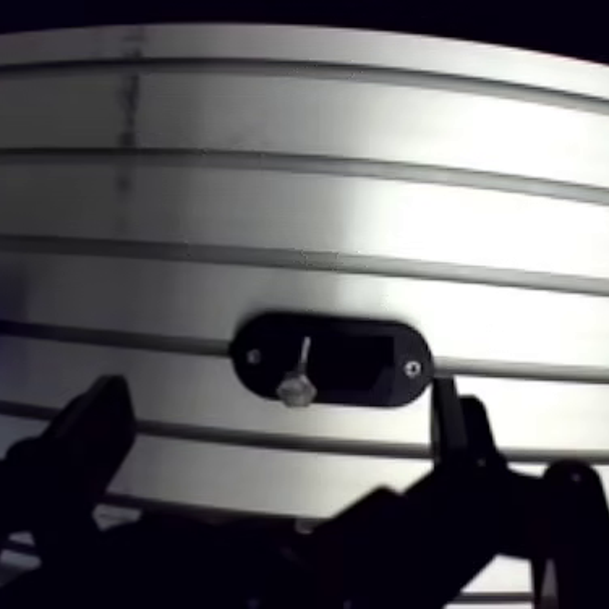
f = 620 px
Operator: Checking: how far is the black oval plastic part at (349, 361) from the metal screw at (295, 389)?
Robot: 1.4 in
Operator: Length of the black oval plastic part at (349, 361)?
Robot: 4.1 in
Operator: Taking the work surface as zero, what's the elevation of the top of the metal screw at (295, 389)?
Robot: 2.1 in
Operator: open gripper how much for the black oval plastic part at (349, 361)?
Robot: 1.7 in
